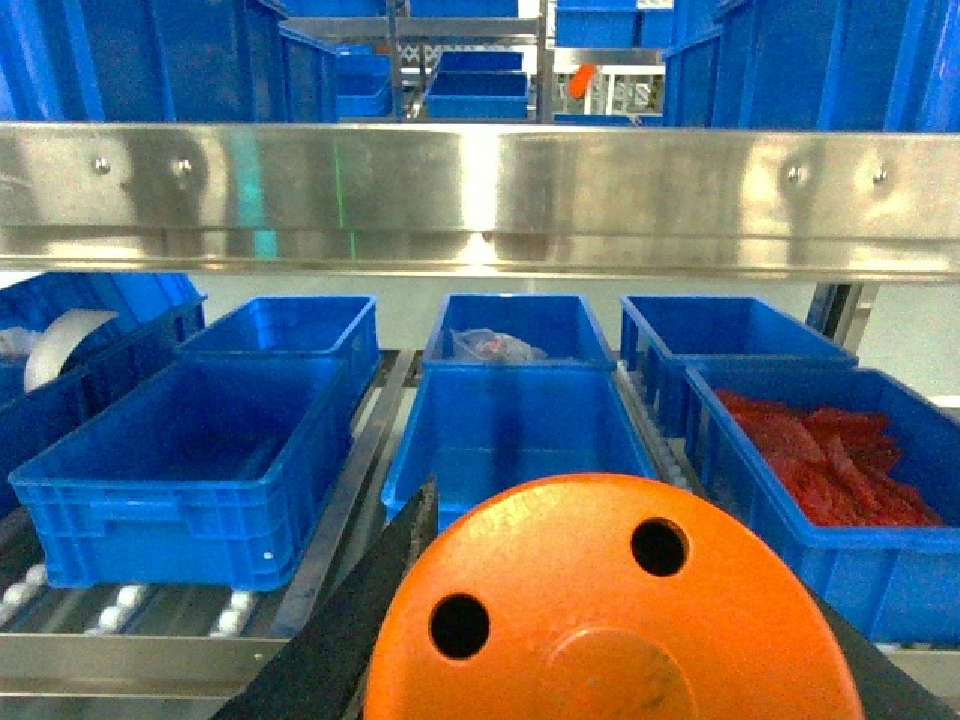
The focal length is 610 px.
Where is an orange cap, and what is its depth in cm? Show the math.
Location: (600, 615)
Opposite edges: (395, 596), (810, 596)
Size in the image = 810 - 395 = 415 px
Actual size: about 5.0 cm
Depth = focal length * actual size / size in the image = 610 * 5.0 / 415 = 7.3 cm
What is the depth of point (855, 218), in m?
0.407
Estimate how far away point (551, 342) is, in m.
1.478
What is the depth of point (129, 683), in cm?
69.8
